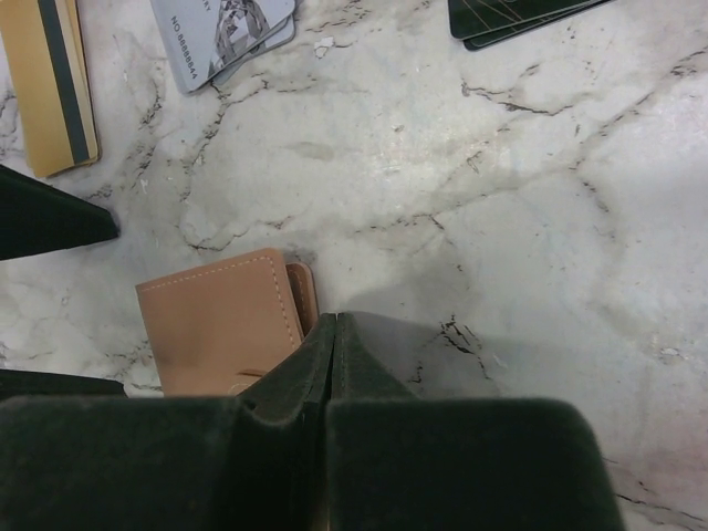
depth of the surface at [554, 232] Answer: 11.8 centimetres.
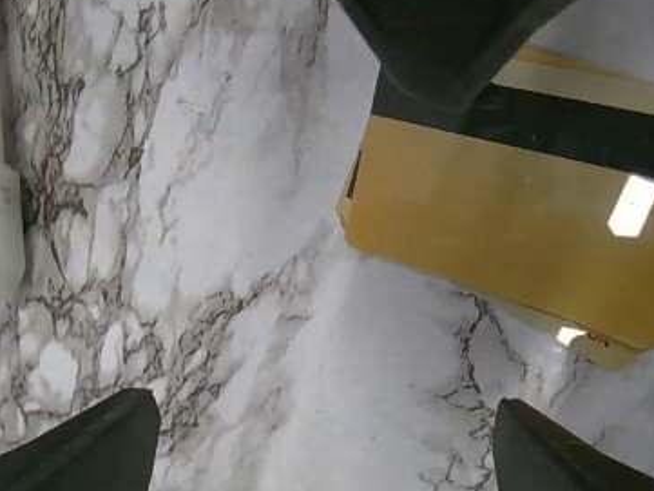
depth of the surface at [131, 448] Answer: 13.2 centimetres.
